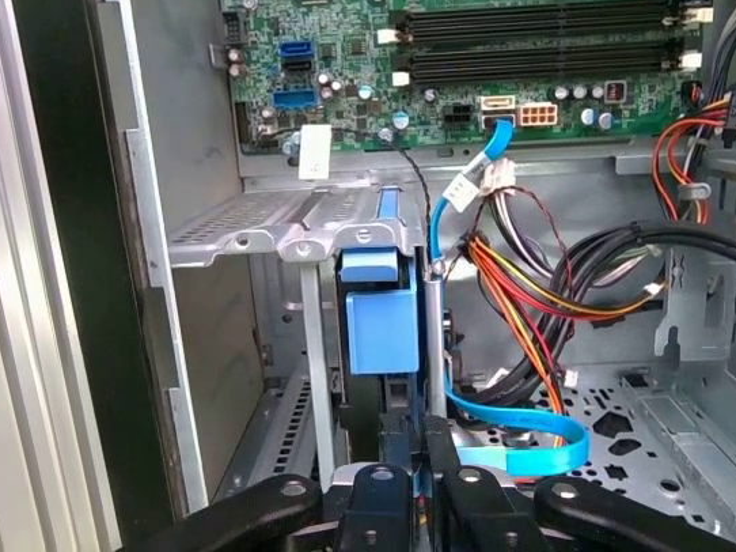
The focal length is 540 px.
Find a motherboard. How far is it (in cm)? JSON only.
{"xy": [413, 22], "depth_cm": 26.8}
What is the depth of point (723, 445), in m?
0.264
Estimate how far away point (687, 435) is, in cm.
27.5
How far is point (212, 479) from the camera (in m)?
0.222
